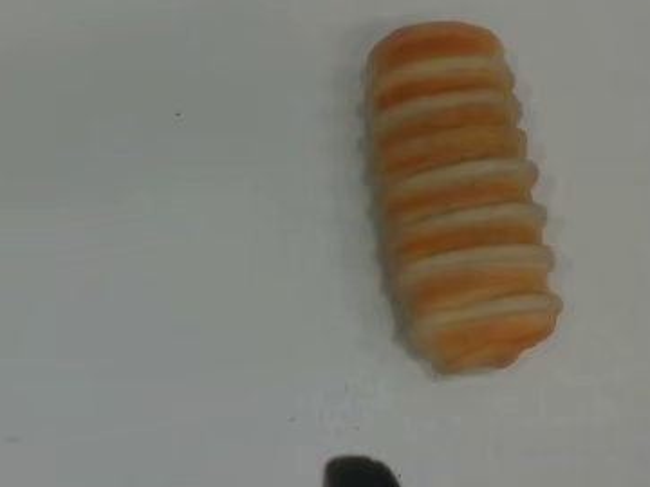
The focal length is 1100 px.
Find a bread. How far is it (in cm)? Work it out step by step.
Position in the image: (454, 177)
Edge pixels: (427, 24), (487, 367)
Size in the image = √((487 − 427)² + (367 − 24)²) = 348 px
Actual size ≈ 14.3 cm
Depth = focal length × actual size / size in the image = 1100 × 14.3 / 348 = 45.2 cm
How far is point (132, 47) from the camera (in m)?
0.500
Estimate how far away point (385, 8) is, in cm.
49.8
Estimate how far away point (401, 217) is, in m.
0.445
